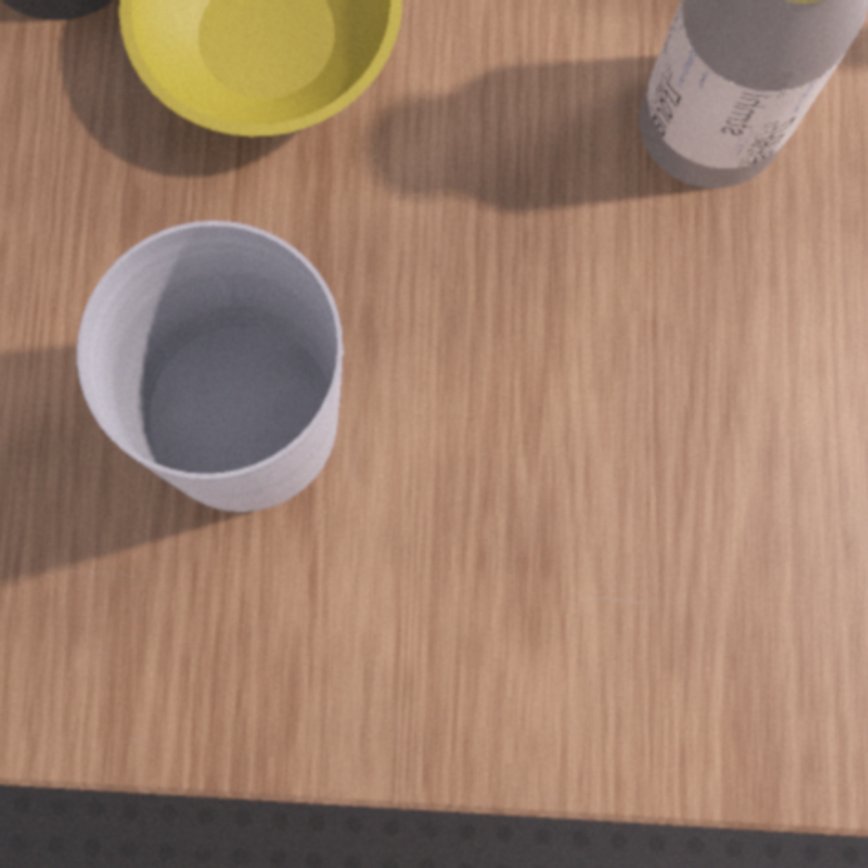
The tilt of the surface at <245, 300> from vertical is 4 deg.
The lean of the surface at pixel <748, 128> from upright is 0 deg.
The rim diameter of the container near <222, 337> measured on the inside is 63 mm.
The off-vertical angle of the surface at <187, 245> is 3 deg.
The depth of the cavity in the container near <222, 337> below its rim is 71 mm.
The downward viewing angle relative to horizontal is 77 deg.
